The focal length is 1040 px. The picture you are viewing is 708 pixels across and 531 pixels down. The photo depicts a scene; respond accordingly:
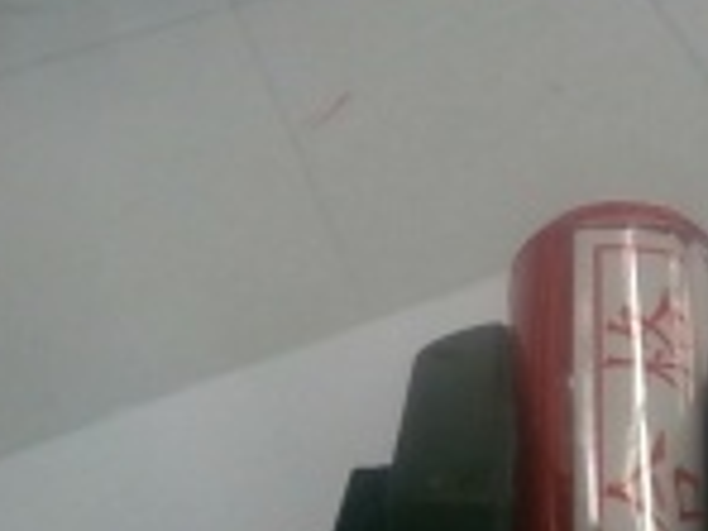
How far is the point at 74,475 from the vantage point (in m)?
0.194

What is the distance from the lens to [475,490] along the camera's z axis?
0.075 metres

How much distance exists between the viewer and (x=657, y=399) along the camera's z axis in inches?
3.49

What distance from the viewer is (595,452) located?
8.7 cm

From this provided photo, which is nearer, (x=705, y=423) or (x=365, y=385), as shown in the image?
(x=705, y=423)

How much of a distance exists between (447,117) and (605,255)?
0.457 ft

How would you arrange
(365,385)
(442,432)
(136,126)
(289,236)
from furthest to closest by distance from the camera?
(136,126) → (289,236) → (365,385) → (442,432)

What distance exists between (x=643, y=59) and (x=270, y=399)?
11.5 cm

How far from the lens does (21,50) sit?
0.257 m

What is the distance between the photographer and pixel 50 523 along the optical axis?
0.623ft

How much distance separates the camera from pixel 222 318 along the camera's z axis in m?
0.211

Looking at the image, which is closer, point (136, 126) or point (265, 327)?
point (265, 327)

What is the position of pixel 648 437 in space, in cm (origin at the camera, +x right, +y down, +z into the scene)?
(2.6, 1.5, 8.7)

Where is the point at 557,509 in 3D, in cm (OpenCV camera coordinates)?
(1.7, 2.1, 8.6)

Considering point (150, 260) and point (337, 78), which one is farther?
point (337, 78)

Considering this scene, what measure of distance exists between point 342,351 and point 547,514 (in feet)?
0.385

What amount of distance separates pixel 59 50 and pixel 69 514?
11.5cm

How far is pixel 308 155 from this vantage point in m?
0.231

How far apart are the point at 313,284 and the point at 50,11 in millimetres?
102

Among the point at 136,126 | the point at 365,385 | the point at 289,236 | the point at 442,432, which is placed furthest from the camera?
the point at 136,126

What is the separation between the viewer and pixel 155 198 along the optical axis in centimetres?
22.9

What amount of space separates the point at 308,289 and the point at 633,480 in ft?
0.432

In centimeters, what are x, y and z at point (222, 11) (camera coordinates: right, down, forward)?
(-2.9, -5.9, 25.8)
